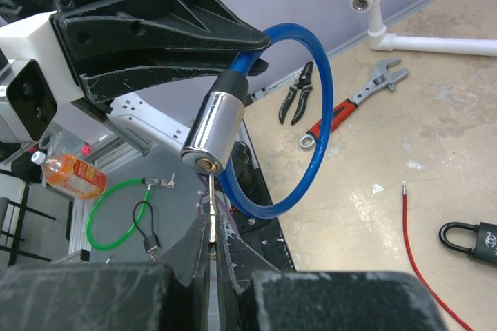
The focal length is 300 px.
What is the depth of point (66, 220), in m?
2.337
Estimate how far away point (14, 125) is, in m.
0.178
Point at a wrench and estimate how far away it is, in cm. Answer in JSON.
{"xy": [384, 79], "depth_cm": 58.3}
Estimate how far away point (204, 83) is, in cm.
77.2
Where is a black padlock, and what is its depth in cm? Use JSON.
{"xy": [487, 252], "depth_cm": 38.0}
